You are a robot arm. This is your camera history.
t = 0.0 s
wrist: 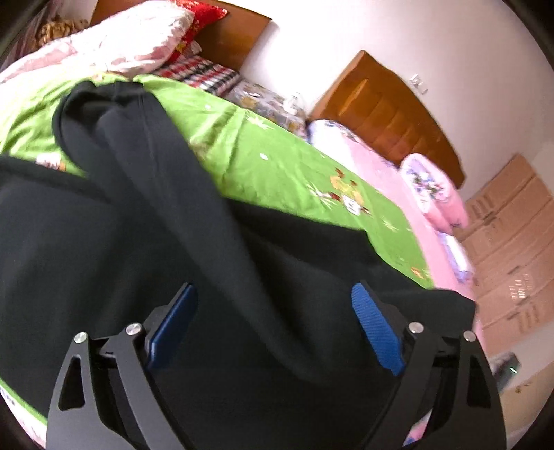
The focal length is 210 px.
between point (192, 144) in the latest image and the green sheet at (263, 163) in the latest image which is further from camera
the green sheet at (263, 163) in the latest image

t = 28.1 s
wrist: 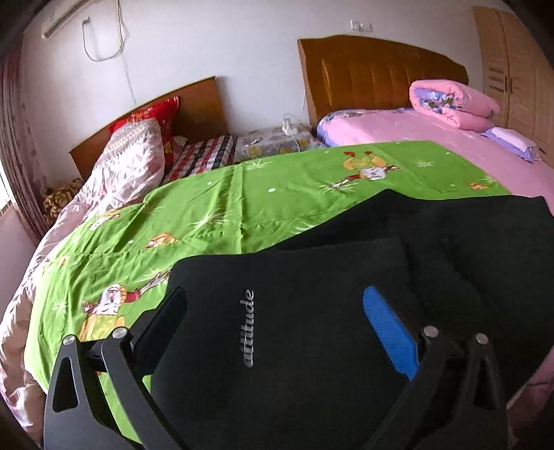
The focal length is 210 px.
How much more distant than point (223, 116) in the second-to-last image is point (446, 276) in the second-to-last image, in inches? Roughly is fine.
21 inches

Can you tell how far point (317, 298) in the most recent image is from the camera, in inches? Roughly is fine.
6 inches

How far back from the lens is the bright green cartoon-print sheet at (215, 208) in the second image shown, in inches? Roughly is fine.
14 inches

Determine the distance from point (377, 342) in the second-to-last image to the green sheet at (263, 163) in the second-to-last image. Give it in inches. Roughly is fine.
11 inches

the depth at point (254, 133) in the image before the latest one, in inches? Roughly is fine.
14 inches

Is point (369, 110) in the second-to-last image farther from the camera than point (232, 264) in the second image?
yep

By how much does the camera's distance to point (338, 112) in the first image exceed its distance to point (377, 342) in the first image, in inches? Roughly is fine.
48 inches

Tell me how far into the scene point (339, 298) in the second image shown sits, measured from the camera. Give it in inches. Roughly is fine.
6 inches

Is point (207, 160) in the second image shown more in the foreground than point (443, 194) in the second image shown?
nope

